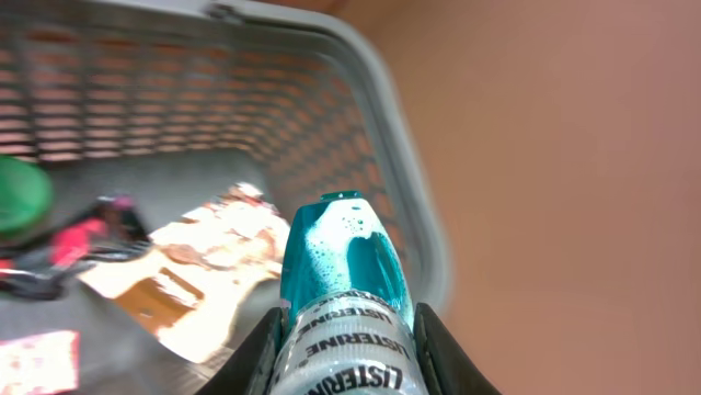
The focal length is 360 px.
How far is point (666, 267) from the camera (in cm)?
46.7
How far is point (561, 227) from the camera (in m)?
0.552
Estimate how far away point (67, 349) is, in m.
0.340
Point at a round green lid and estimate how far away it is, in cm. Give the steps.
Location: (25, 184)
Opposite edges: (26, 162), (26, 227)
Size in the image = 227 - 162 = 65 px
Physical size: about 5.6 cm
Distance = focal length * physical size / size in the image = 360 * 5.6 / 65 = 31.0 cm
